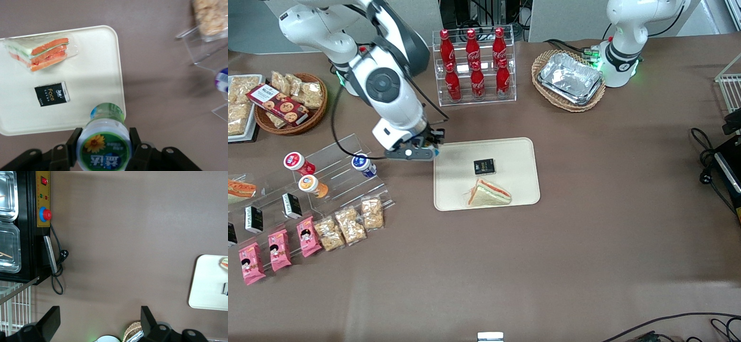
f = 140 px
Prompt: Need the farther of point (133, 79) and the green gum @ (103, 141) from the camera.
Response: Point (133, 79).

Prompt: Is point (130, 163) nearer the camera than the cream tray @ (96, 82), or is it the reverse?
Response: Going with point (130, 163).

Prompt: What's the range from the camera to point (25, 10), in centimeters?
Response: Close to 32.7 cm.

